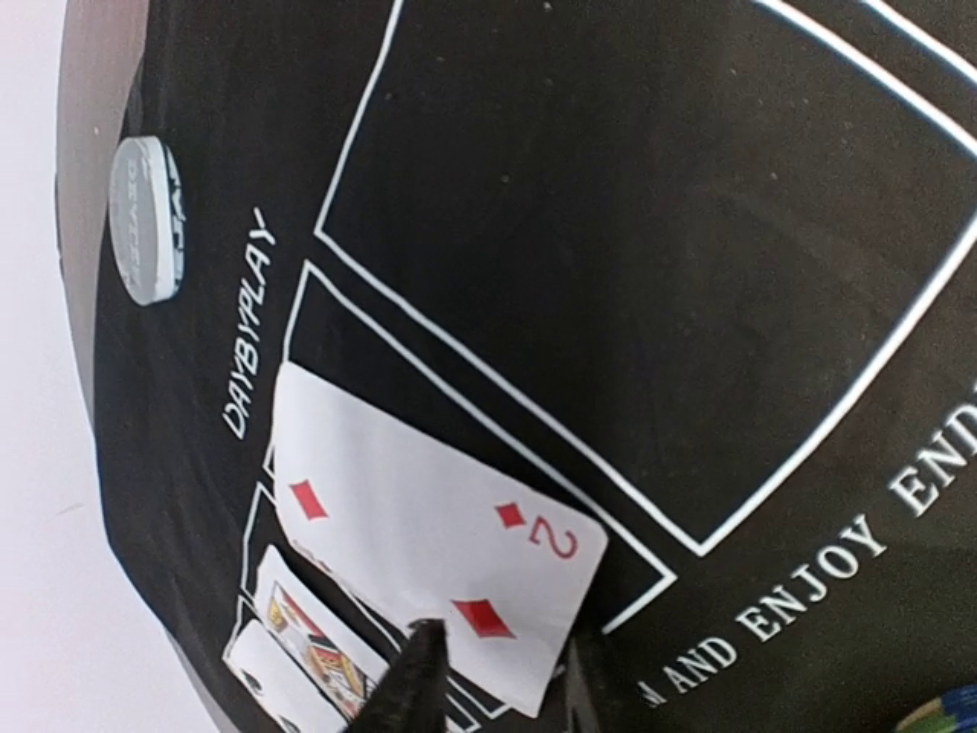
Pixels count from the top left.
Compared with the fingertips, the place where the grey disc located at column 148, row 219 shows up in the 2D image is higher.
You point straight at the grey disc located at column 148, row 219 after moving 11.4 cm to the left and 7.8 cm up.
